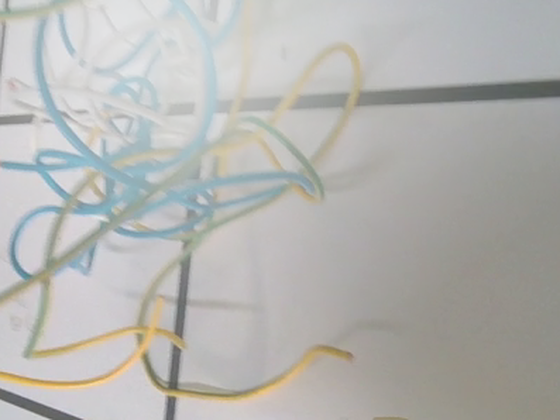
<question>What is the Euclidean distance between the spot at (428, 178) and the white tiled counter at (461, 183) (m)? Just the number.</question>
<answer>0.007</answer>
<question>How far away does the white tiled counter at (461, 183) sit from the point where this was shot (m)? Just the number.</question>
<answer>0.123</answer>
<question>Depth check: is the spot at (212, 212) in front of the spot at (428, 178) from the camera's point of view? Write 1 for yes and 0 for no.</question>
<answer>0</answer>
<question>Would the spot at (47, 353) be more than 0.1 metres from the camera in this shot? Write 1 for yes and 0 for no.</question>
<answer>1</answer>
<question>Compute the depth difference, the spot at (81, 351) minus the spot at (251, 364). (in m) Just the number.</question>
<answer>0.029</answer>
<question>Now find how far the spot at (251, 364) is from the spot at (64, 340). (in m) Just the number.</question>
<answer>0.072</answer>
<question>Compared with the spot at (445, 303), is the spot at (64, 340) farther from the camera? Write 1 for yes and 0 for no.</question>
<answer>1</answer>
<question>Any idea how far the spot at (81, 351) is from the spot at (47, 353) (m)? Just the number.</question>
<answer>0.013</answer>
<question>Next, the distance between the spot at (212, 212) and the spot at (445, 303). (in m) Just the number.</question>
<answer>0.064</answer>
